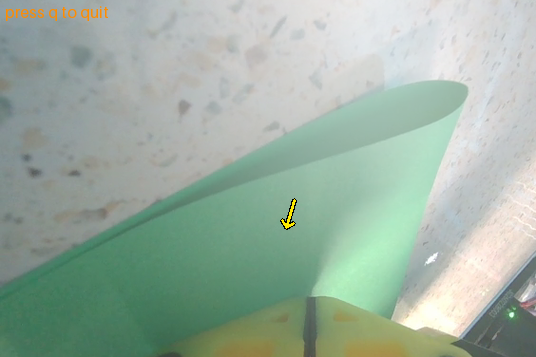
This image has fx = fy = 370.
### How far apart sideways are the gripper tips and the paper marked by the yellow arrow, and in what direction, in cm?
left by 0.4 cm

